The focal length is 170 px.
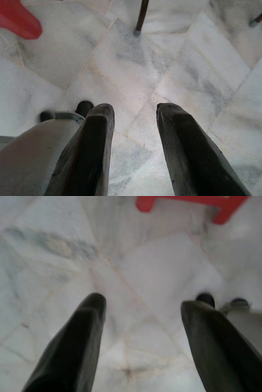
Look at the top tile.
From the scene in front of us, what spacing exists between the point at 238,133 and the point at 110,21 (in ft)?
2.276

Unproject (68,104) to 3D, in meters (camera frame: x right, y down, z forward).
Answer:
(-0.228, 0.031, 0.611)

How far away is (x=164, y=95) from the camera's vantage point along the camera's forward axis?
2.129 ft

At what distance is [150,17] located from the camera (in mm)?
625

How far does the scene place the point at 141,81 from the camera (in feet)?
2.087

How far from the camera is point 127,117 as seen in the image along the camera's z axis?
640 mm

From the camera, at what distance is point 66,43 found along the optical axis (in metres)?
0.598

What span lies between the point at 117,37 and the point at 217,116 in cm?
51.6

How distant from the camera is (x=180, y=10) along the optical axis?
2.081 feet

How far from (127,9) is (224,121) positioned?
1.950 feet

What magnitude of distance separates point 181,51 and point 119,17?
0.269 m

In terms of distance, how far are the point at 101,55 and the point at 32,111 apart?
1.061 feet

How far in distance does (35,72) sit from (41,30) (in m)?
0.154

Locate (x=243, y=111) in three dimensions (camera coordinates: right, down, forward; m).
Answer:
(0.478, 0.063, 0.686)

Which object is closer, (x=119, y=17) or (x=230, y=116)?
(x=119, y=17)

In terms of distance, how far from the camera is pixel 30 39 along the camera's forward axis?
1.885ft

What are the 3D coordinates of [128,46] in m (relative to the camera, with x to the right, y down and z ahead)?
(-0.005, -0.190, 0.623)

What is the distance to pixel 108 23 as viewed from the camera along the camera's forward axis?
2.000 ft

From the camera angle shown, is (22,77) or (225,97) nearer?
(22,77)

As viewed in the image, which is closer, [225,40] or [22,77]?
[22,77]

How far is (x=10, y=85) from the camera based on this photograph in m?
0.588
